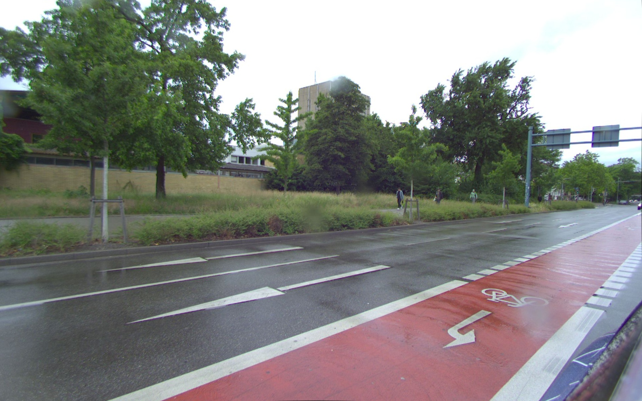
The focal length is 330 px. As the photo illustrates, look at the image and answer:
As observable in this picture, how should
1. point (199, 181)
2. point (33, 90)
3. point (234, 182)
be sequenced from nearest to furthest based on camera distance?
1. point (33, 90)
2. point (199, 181)
3. point (234, 182)

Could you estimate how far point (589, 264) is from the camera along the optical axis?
7.50m

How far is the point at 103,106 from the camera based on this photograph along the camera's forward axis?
26.6 ft

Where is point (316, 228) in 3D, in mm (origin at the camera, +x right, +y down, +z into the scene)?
(-21, 1115, 12103)

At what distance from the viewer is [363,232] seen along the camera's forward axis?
44.4 ft

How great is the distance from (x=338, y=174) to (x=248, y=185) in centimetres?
1065

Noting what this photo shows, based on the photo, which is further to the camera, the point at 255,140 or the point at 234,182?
the point at 234,182

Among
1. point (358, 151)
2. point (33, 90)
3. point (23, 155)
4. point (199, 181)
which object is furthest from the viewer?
point (199, 181)

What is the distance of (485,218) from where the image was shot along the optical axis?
22009 millimetres

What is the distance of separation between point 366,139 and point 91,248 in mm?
24234

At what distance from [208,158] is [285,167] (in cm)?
743

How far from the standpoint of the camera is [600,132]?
28.2 meters

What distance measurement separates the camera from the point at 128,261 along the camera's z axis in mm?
8126

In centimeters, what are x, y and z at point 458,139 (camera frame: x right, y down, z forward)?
(1819, -705, 4266)

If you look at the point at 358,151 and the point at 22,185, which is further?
the point at 358,151

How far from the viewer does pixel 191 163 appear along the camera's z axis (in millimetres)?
19016

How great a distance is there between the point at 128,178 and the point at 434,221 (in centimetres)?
2293

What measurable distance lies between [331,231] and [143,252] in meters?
6.40

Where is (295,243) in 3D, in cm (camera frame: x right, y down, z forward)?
(-72, 152, 1129)

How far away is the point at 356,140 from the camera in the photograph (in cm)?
3014

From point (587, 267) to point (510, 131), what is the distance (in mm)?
40241

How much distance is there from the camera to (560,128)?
30089 mm

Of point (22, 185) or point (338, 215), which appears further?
point (22, 185)
